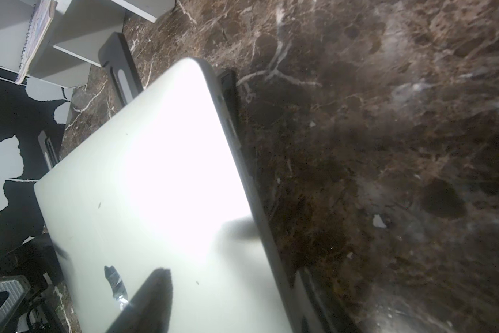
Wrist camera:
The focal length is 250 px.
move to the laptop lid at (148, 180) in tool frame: 4.5cm left, 0.9cm up, 4.7cm forward
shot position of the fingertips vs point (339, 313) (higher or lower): higher
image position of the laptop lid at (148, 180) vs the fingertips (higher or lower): higher
